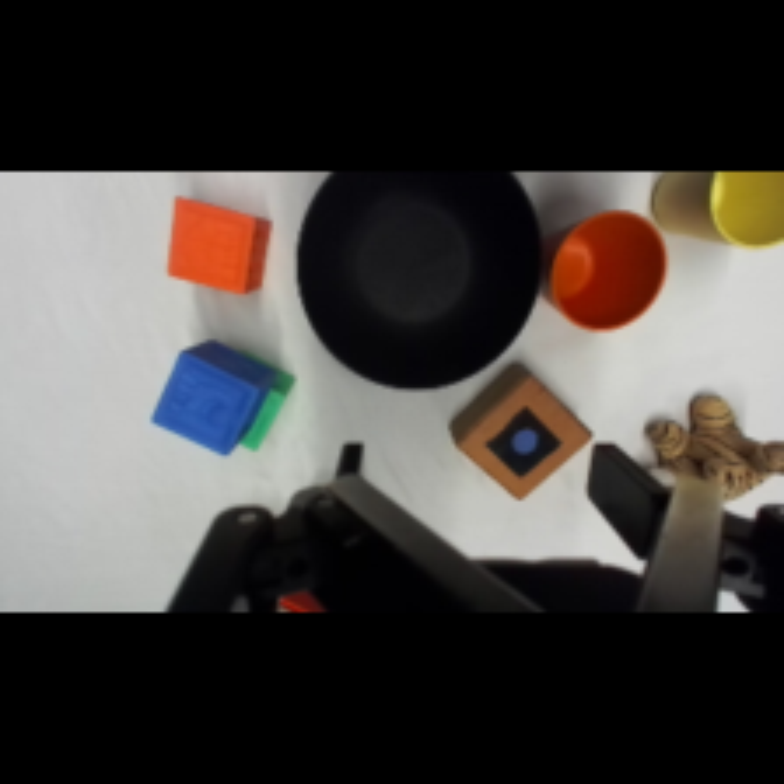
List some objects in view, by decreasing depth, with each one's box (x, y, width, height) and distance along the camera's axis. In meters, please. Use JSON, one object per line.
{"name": "ginger root", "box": [648, 396, 136, 104], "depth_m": 0.386}
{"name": "brown wooden block", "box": [452, 364, 140, 136], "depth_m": 0.369}
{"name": "green block", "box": [242, 368, 52, 84], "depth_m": 0.361}
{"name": "black bowl", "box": [298, 172, 244, 216], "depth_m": 0.360}
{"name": "orange cup", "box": [550, 210, 118, 122], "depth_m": 0.343}
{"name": "yellow cup", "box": [654, 172, 130, 76], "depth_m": 0.328}
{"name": "orange block", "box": [168, 200, 105, 94], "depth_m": 0.300}
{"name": "blue block", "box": [154, 343, 122, 112], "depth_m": 0.283}

